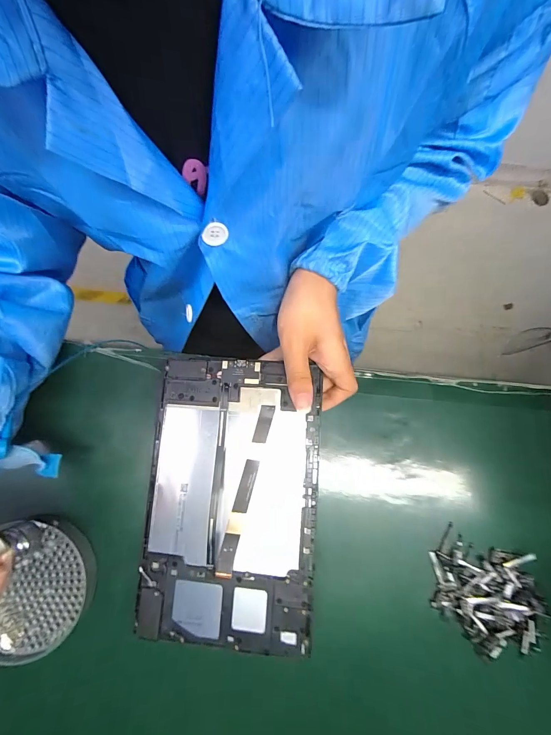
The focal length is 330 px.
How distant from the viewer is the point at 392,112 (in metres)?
0.198

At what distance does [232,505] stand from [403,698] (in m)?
0.312

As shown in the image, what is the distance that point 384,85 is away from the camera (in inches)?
7.17

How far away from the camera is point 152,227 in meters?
0.246

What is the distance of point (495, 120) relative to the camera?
29.9 cm

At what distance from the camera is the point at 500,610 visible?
1.009ft

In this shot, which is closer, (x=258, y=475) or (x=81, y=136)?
(x=81, y=136)

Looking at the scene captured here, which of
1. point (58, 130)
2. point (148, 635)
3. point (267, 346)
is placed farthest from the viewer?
point (267, 346)

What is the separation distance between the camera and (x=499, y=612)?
307 mm

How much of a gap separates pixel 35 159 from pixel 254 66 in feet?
0.532

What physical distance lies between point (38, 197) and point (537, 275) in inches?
66.64

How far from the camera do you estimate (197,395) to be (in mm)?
313

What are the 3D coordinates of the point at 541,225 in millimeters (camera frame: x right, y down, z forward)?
(1094, -583, 1374)

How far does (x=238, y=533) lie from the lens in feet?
0.958

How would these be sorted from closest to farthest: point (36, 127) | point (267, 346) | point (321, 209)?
point (36, 127) → point (321, 209) → point (267, 346)

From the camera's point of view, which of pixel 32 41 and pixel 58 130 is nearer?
pixel 32 41

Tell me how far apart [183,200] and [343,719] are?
56.2cm

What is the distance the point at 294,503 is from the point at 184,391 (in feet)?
0.467

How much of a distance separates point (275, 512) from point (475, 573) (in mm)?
202

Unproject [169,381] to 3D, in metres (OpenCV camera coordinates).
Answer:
(-0.101, 0.013, 0.317)

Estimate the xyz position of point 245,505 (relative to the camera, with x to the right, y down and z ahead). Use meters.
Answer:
(-0.027, 0.121, 0.295)

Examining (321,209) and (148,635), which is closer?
(321,209)

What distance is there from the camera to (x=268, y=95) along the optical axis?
15.3 centimetres
